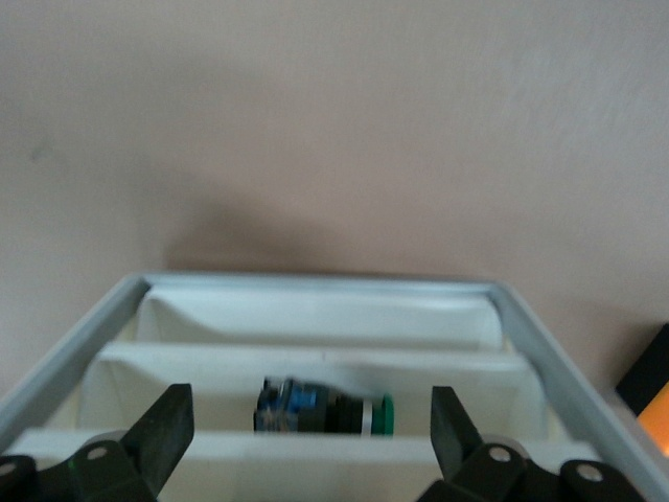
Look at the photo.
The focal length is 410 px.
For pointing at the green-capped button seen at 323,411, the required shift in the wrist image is down.
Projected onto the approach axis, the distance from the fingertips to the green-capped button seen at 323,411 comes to 0.055 m.
